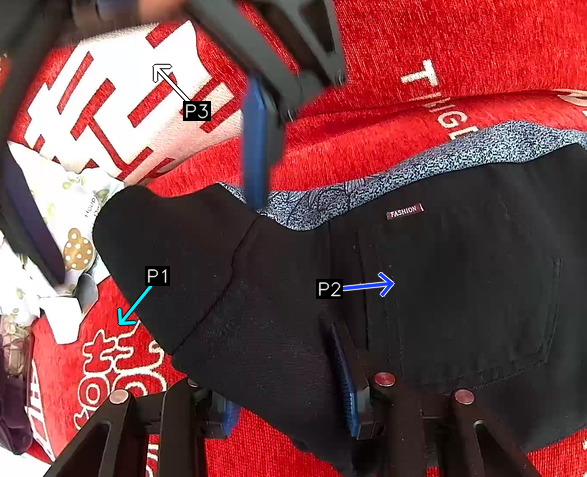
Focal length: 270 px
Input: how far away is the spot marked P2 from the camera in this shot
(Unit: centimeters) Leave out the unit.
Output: 13.3
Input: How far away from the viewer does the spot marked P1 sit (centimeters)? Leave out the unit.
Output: 21.8
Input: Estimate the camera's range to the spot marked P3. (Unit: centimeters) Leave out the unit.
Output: 20.8
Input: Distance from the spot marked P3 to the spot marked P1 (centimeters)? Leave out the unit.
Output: 26.5
